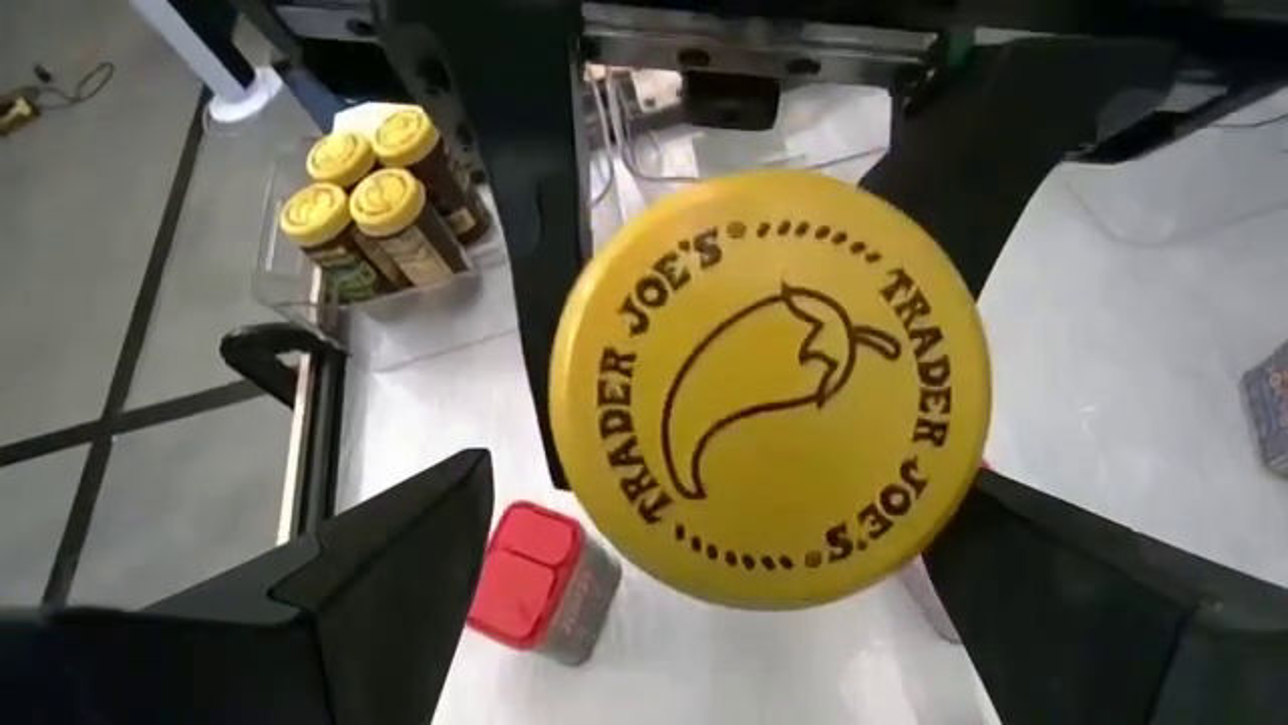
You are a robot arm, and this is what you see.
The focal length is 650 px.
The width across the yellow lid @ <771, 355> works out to 1.9 inches.
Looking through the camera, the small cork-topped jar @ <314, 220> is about 17.5 inches away.
